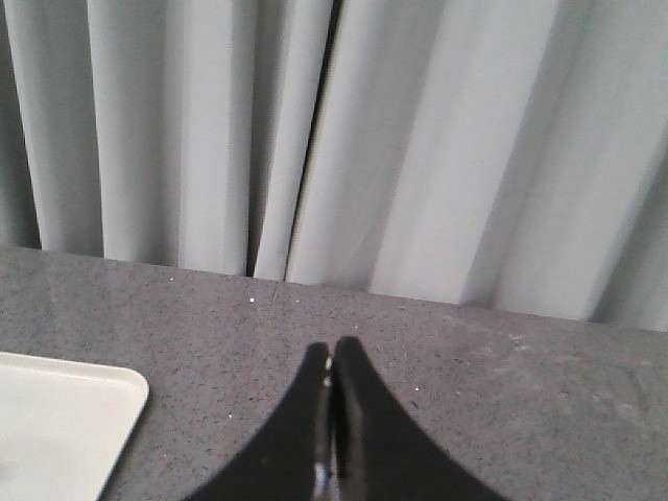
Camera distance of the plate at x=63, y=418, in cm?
It's 45 centimeters away.
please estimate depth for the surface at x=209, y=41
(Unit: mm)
549 millimeters.
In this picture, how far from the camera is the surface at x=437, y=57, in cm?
Somewhere near 58 centimeters.
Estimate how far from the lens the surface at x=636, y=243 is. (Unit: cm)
Its depth is about 68 centimeters.
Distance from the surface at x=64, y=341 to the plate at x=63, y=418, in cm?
Approximately 11 centimeters.
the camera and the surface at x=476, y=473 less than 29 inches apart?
Yes.
